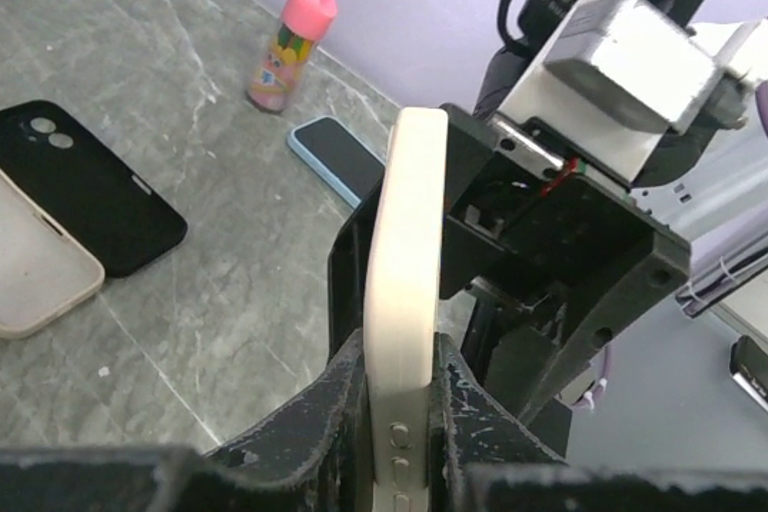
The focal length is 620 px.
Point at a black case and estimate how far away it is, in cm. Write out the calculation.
Position in the image: (79, 180)
Endpoints: (0, 111), (156, 256)
Size in the image = sqrt((156 - 0)^2 + (256 - 111)^2) = 213 px
Actual size: about 15.6 cm
Depth = focal length * actual size / size in the image = 620 * 15.6 / 213 = 45.4 cm
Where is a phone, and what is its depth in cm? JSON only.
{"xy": [322, 143], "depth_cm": 61.3}
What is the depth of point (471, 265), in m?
0.264
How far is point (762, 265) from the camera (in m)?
0.781
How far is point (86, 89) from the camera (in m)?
0.504
